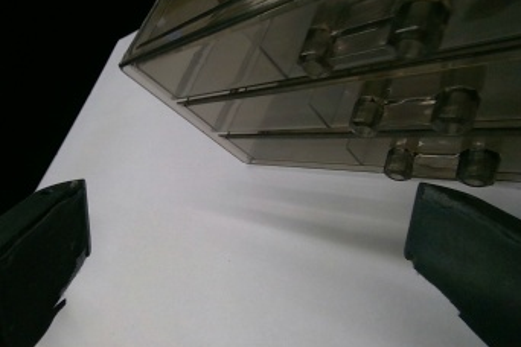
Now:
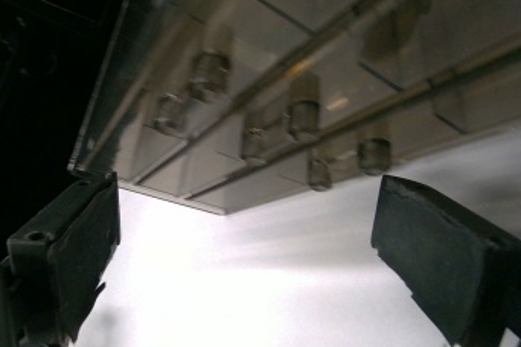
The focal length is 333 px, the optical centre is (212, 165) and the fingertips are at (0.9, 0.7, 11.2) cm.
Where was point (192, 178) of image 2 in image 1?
[240, 119]
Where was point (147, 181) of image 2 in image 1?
[195, 105]
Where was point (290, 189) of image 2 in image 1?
[345, 164]
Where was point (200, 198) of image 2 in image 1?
[237, 140]
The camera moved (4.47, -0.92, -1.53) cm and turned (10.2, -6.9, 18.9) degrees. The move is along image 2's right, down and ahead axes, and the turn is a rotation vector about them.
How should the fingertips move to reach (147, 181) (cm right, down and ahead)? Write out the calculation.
Same point in image 1: (195, 105)
Lens distortion: small
Without the rotation = (195, 105) rotated by (-10.2, 6.9, -18.9) degrees = (226, 166)
Disparity in x = 226 - 147 = 79 px
Pixels from centre = 226 - 212 = 14 px
Depth = (focal length * move right - pixels from centre * move ahead) / disparity = (333 * 4.47 - 14 * (-1.53)) / 79 = (1488.51 - (-21.42)) / 79 = 1509.93 / 79 = 19.1 cm
Right of the camera = (x - centre x) * depth / focal length = (147 - 212) * 19.1 / 333 = -3.7 cm
Down from the camera = (y - centre y) * depth / focal length = (181 - 165) * 19.1 / 333 = 0.9 cm
Offset = (right, down, depth) - fingertips = (-3.7, 0.9, 19.1) - (0.9, 0.7, 11.2) = (-4.6, 0.2, 7.9) cm
If I closed now, would that point be between the fingertips? no
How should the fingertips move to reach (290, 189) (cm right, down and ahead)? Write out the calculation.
Same point in image 1: (345, 164)
Lens distortion: small
Without the rotation = (345, 164) rotated by (-10.2, 6.9, -18.9) degrees = (396, 172)
Disparity in x = 396 - 290 = 106 px
Pixels from centre = 396 - 212 = 184 px
Depth = (focal length * move right - pixels from centre * move ahead) / disparity = (333 * 4.47 - 184 * (-1.53)) / 106 = (1488.51 - (-281.52)) / 106 = 1770.03 / 106 = 16.7 cm
Right of the camera = (x - centre x) * depth / focal length = (290 - 212) * 16.7 / 333 = 3.9 cm
Down from the camera = (y - centre y) * depth / focal length = (189 - 165) * 16.7 / 333 = 1.2 cm
Offset = (right, down, depth) - fingertips = (3.9, 1.2, 16.7) - (0.9, 0.7, 11.2) = (3.0, 0.5, 5.5) cm
If I closed now, would that point be between the fingertips? no
